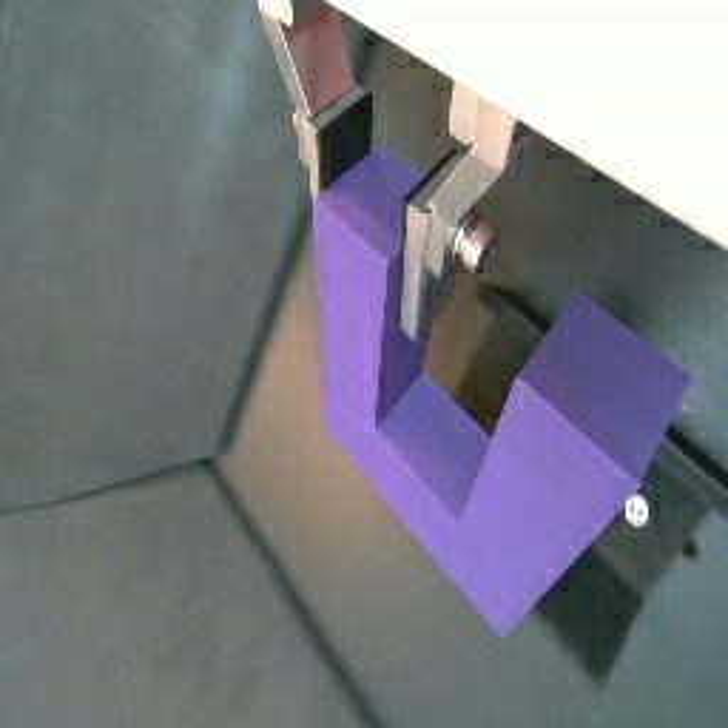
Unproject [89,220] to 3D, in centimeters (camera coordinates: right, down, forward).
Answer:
(-18.9, -7.6, 31.1)

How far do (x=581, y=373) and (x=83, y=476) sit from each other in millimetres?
405

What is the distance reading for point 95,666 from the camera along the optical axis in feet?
1.076

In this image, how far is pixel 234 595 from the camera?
0.345 meters

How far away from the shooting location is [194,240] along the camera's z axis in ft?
1.053

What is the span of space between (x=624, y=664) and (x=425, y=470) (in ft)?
0.502

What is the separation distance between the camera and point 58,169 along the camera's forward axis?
299 mm

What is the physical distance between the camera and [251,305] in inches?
13.39

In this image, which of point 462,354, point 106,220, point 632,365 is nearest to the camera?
point 632,365

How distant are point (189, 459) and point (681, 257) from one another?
357 mm

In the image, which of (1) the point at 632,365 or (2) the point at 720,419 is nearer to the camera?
(1) the point at 632,365

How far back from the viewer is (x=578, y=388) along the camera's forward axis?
0.326 feet

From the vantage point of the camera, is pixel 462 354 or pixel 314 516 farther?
pixel 314 516

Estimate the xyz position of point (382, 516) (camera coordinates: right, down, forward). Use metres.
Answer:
(0.018, 0.077, 0.300)

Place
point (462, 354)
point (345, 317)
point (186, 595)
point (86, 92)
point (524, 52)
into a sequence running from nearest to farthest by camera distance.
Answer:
point (524, 52)
point (345, 317)
point (462, 354)
point (86, 92)
point (186, 595)

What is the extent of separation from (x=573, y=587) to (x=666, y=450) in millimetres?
70

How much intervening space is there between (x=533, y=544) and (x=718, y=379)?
0.460ft

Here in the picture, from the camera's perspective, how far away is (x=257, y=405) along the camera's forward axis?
36.3 cm

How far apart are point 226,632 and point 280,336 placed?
0.173m

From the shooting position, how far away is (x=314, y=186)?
0.131 m

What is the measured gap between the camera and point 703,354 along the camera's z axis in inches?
7.91

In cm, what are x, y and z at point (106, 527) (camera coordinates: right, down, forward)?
(-21.3, 10.5, 37.6)
